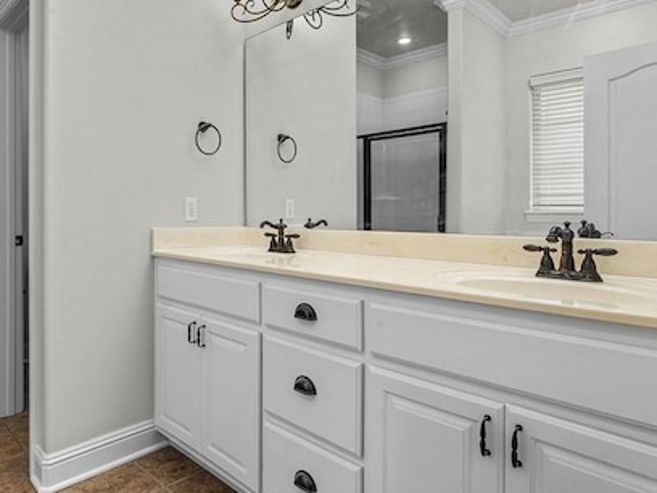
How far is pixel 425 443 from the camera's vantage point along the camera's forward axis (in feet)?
3.88

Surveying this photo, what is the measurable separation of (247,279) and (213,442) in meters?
0.63

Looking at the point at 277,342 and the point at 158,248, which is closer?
the point at 277,342

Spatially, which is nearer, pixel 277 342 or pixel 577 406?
pixel 577 406

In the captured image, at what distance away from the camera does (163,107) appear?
1999mm

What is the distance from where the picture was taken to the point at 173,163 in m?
2.05

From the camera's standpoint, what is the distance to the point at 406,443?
121 cm

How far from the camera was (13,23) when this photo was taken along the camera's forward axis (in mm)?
2128

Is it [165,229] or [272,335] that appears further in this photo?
[165,229]

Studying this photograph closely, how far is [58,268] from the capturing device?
1.70m

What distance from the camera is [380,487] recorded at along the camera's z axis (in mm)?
1273

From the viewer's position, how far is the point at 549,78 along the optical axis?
1553 mm

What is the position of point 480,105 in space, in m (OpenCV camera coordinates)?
(0.52, -0.50, 1.71)

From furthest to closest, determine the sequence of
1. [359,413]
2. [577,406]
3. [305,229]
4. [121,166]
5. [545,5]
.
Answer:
[305,229] > [121,166] > [545,5] > [359,413] > [577,406]

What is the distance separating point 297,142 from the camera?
2.24 meters

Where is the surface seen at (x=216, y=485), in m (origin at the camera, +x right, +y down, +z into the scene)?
(-0.44, 0.91, 1.86)

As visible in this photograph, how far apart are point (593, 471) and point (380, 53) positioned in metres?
1.56

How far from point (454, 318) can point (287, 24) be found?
1.69 meters

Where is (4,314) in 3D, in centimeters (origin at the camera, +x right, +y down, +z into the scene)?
(-165, 35, 225)

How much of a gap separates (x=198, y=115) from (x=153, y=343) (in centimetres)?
107

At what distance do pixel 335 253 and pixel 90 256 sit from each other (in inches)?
39.5

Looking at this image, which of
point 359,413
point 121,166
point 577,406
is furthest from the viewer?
point 121,166

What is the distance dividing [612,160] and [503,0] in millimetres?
633
